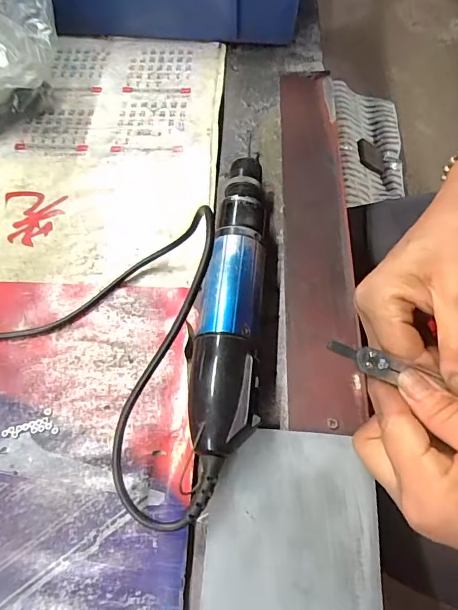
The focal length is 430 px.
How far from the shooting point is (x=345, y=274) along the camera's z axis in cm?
31.4

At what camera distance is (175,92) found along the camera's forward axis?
398 millimetres

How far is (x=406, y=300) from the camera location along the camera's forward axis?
0.784 ft

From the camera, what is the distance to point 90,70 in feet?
1.346

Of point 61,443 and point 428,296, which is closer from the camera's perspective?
point 428,296

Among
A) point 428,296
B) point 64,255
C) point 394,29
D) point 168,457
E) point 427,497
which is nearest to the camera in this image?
point 427,497

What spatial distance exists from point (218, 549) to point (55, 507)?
98 millimetres

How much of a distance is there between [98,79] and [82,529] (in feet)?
1.230

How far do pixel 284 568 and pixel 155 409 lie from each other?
0.116 m

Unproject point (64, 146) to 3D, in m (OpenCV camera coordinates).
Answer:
(-0.140, -0.135, 0.371)

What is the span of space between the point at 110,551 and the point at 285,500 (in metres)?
0.103

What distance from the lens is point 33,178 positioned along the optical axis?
0.358m

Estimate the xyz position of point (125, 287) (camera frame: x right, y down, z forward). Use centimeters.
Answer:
(-7.5, -1.3, 31.3)

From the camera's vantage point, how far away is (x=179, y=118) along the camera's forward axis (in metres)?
0.385

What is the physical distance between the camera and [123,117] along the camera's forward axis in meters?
0.385

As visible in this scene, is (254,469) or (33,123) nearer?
(254,469)

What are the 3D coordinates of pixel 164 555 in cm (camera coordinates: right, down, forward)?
(-3.6, 13.9, 24.0)

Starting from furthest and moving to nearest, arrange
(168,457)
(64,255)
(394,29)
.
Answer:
(394,29)
(64,255)
(168,457)

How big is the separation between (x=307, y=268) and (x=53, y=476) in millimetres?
216

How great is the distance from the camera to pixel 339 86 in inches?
45.03

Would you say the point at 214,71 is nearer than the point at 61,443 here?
No

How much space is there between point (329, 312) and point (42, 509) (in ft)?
0.716

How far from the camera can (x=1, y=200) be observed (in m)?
0.345
